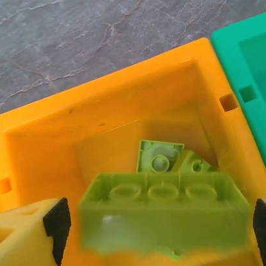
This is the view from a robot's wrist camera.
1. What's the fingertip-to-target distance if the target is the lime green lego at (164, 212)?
4mm
